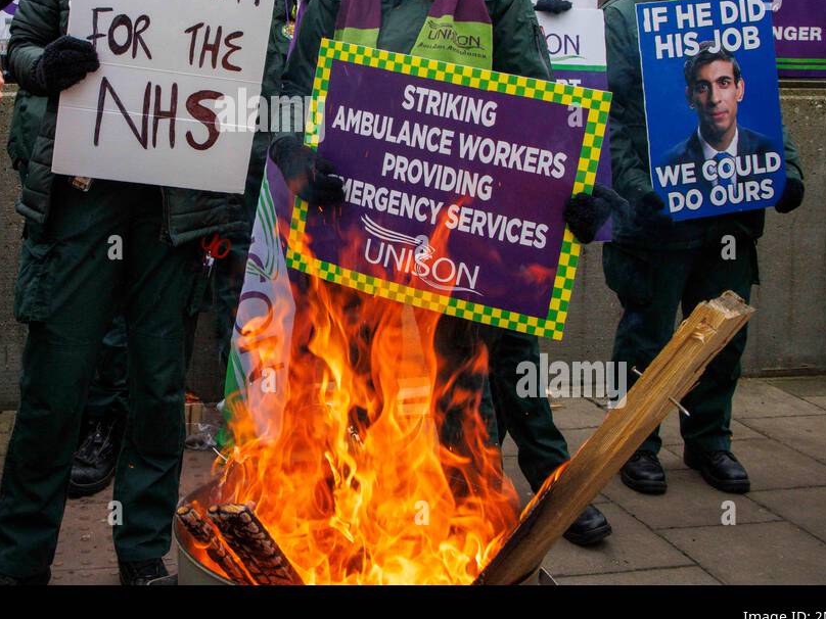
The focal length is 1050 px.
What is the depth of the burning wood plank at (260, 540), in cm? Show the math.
Edges: (221, 504), (284, 585)
Real span ≈ 21.9 cm
Span in the image = √((284 - 221)² + (585 - 504)²) = 103 px
Distance from the camera = focal length × real span / span in the image = 1050 × 21.9 / 103 = 223.3 cm
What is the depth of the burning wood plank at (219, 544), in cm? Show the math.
Edges: (179, 506), (251, 586)
Real span ≈ 23.3 cm
Span in the image = √((251 - 179)² + (586 - 506)²) = 108 px
Distance from the camera = focal length × real span / span in the image = 1050 × 23.3 / 108 = 226.5 cm
